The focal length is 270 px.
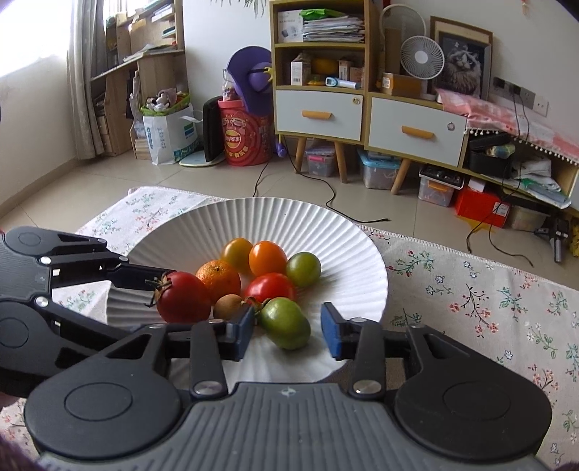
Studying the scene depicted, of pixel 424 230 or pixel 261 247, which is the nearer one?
pixel 261 247

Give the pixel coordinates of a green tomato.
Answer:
(285,322)

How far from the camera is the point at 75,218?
1012 mm

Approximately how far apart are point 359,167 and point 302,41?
597 millimetres

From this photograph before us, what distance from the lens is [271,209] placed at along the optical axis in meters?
0.26

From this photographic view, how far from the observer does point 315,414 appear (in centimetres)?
4.6

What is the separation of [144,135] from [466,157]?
1.73m

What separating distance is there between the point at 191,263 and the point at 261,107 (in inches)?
42.30

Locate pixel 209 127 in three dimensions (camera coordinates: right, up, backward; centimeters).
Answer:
(-37.4, 57.0, -116.9)

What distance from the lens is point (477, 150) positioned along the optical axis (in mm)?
734

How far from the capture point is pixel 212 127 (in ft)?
3.90

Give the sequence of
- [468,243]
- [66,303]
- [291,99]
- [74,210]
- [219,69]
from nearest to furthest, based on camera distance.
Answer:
[66,303] → [468,243] → [291,99] → [74,210] → [219,69]

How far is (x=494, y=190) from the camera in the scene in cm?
79.4

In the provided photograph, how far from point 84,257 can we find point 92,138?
215.9 centimetres

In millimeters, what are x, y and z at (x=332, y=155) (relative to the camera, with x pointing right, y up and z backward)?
(187, 379, -1071)

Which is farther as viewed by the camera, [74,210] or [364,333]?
[74,210]

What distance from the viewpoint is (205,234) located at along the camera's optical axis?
0.814 ft

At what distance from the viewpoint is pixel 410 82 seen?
75.7 centimetres
